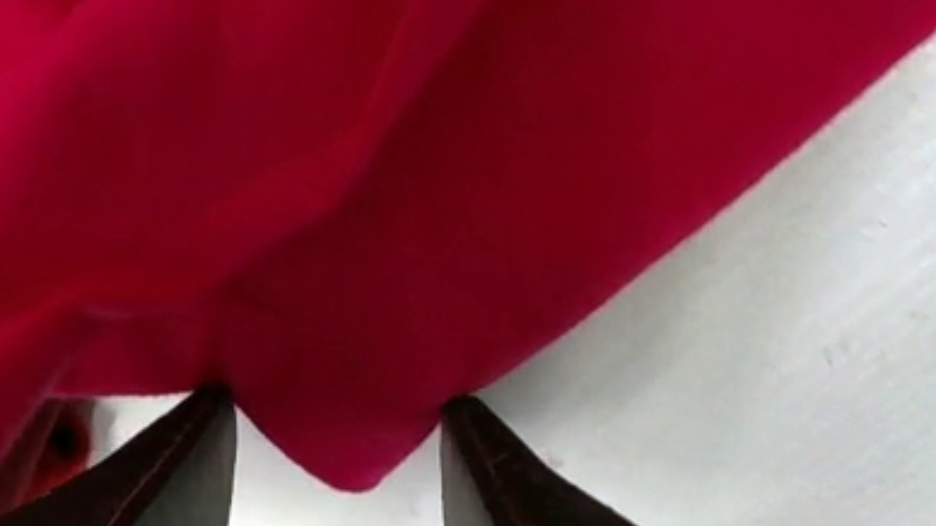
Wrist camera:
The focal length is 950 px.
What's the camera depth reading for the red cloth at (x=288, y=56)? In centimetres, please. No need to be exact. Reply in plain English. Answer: The red cloth at (x=288, y=56) appears at a camera distance of 10 cm.
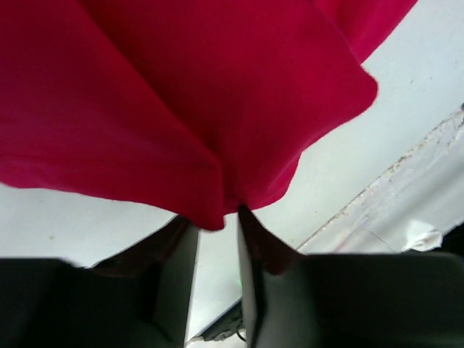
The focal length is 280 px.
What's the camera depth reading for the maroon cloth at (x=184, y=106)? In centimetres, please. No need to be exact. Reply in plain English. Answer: The maroon cloth at (x=184, y=106) appears at a camera distance of 11 cm.
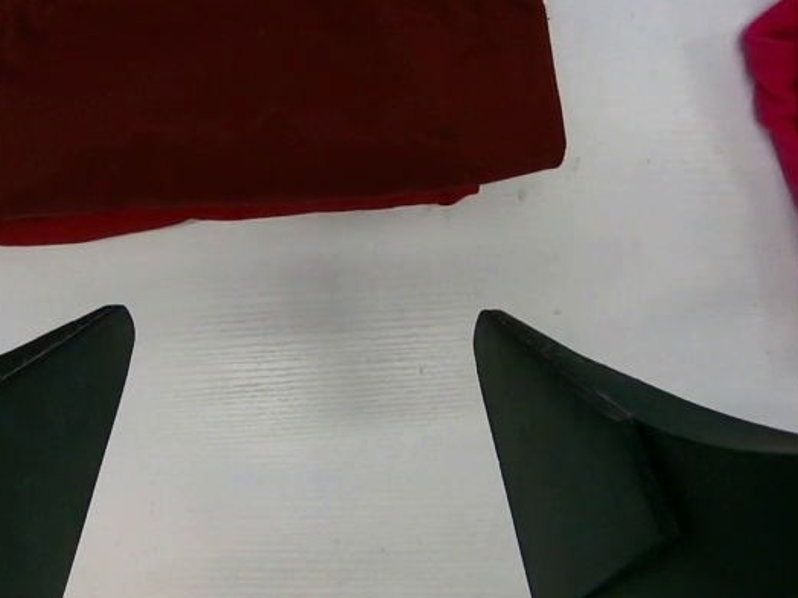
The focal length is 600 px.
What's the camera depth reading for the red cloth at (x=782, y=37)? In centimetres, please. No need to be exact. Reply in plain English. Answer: The red cloth at (x=782, y=37) appears at a camera distance of 27 cm.
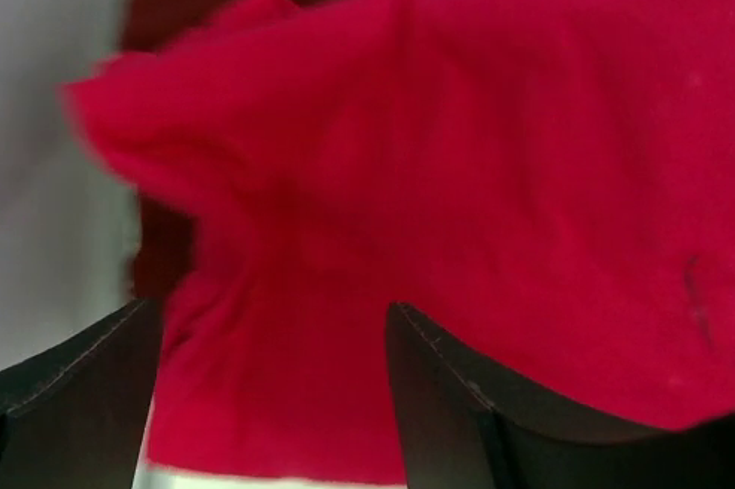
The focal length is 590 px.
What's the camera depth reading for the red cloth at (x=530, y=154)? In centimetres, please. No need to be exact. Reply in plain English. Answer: The red cloth at (x=530, y=154) appears at a camera distance of 19 cm.
